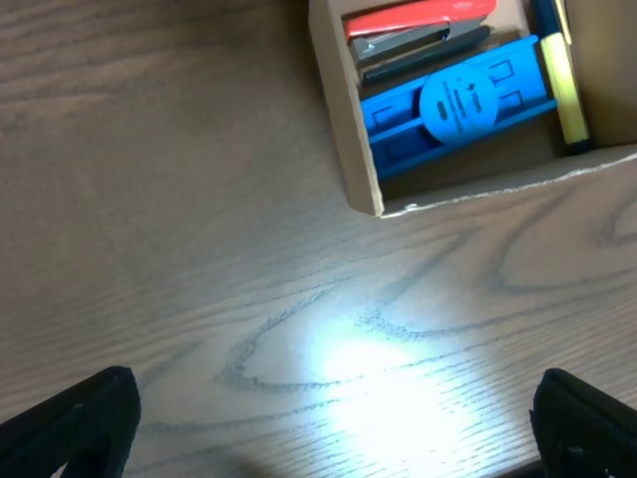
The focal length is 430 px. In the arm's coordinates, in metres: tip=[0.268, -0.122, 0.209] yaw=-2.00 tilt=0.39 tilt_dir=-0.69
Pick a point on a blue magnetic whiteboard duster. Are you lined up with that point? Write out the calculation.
Blue magnetic whiteboard duster: at (478, 97)
Going straight down, the gripper lands at: (298, 262)
Offset right in the picture ≈ 0.116 m
Offset up in the picture ≈ 0.114 m
Picture right, in the arm's axes = (cos(yaw), sin(yaw)) = (cos(-2.00), sin(-2.00)) = (-0.416, -0.909)
Picture up, in the arm's axes = (-sin(yaw), cos(yaw)) = (0.909, -0.416)
Move = offset right × picture right + offset up × picture up = 0.116 × (-0.416, -0.909) + 0.114 × (0.909, -0.416) = (0.055, -0.153) m
Goal = tip + move = (0.268, -0.122) + (0.055, -0.153) = (0.323, -0.275) m
Length of the move = √(0.055² + (-0.153)²) = 0.163 m
Lined up (within 0.02 m)? 0.163 ≥ 0.02, so no
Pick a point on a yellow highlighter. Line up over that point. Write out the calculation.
Yellow highlighter: at (555, 51)
Going straight down, the gripper lands at: (298, 262)
Offset right in the picture ≈ 0.175 m
Offset up in the picture ≈ 0.149 m
Picture right, in the arm's axes = (cos(yaw), sin(yaw)) = (cos(-2.00), sin(-2.00)) = (-0.416, -0.909)
Picture up, in the arm's axes = (-sin(yaw), cos(yaw)) = (0.909, -0.416)
Move = offset right × picture right + offset up × picture up = 0.175 × (-0.416, -0.909) + 0.149 × (0.909, -0.416) = (0.063, -0.221) m
Goal = tip + move = (0.268, -0.122) + (0.063, -0.221) = (0.331, -0.343) m
Length of the move = √(0.063² + (-0.221)²) = 0.230 m
Lined up before moving (within 0.02 m)? 0.230 ≥ 0.02, so no
